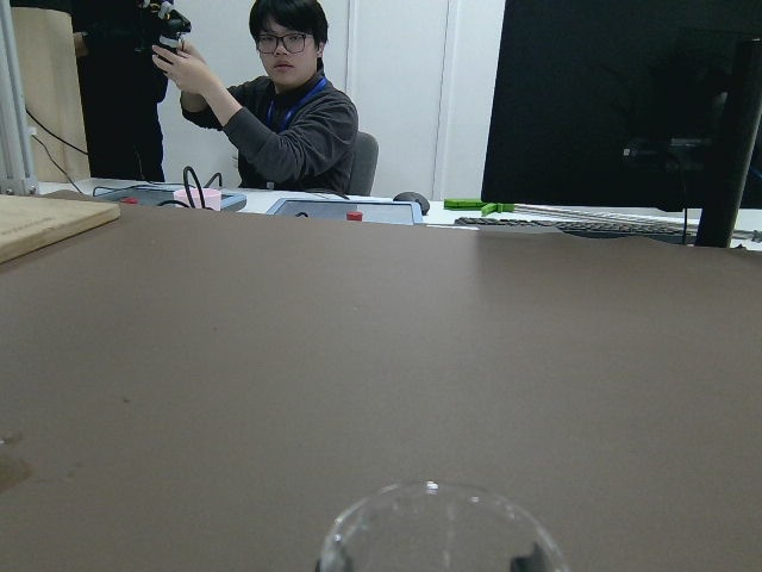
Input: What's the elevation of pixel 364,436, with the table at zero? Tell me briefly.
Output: Its height is 0.0 centimeters.
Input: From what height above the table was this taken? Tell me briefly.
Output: It's 16.3 centimeters up.
